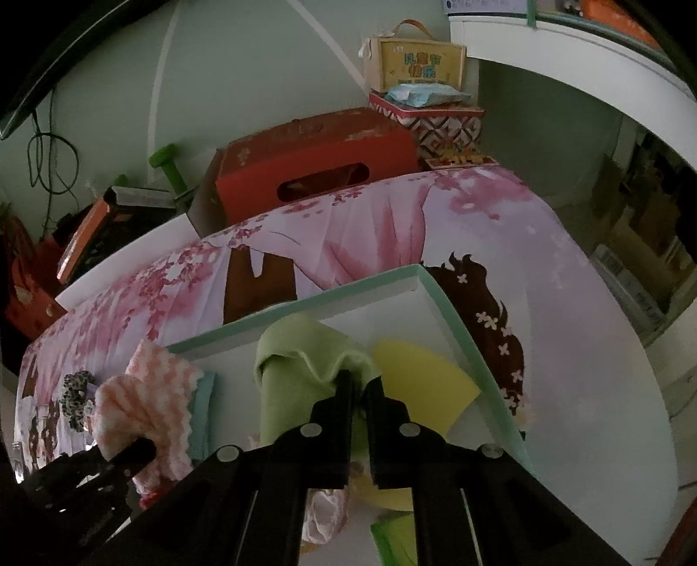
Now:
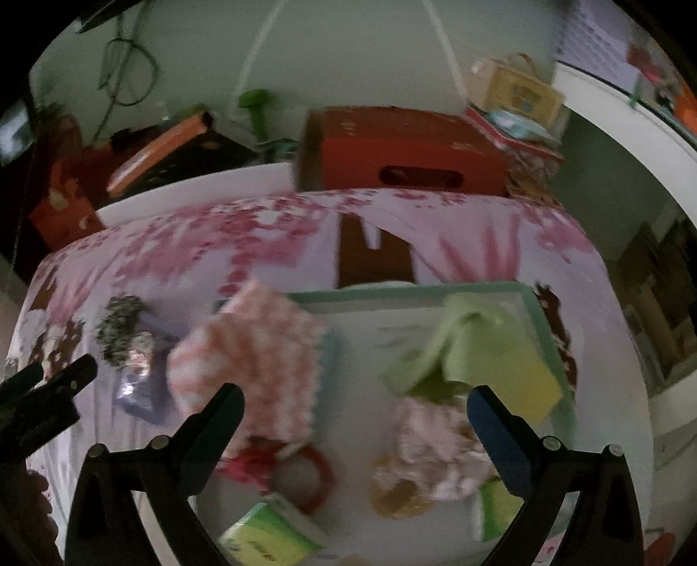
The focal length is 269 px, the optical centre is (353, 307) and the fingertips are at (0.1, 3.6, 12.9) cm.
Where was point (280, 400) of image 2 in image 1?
[170, 444]
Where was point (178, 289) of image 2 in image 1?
[114, 357]
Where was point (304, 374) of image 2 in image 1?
[180, 420]
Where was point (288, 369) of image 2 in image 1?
[166, 418]
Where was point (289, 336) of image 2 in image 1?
[167, 387]
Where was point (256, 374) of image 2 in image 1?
[151, 423]
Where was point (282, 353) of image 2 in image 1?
[157, 406]
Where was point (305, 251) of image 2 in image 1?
[200, 297]
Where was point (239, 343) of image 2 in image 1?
[130, 400]
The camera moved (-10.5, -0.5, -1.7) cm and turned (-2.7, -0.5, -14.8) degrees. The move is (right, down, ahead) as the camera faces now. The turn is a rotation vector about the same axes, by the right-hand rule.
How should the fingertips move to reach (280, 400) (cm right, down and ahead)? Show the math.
In image 1: (170, 444)
Lens distortion: too large to triangulate
Depth ≈ 16.1 cm
Right of the camera ≈ -4.7 cm
Down from the camera ≈ 6.0 cm
From the fingertips = (right, down, depth) − fingertips = (-4.7, 6.0, 16.1) − (0.1, 3.6, 12.9) = (-4.8, 2.4, 3.2) cm
If I closed now, would that point be between the fingertips? no
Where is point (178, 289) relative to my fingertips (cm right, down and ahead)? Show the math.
In image 1: (114, 357)
Lens distortion: too large to triangulate
Depth ≈ 24.9 cm
Right of the camera ≈ -19.1 cm
Down from the camera ≈ -1.9 cm
From the fingertips = (right, down, depth) − fingertips = (-19.1, -1.9, 24.9) − (0.1, 3.6, 12.9) = (-19.2, -5.5, 12.0) cm
If I closed now, would that point be between the fingertips? no
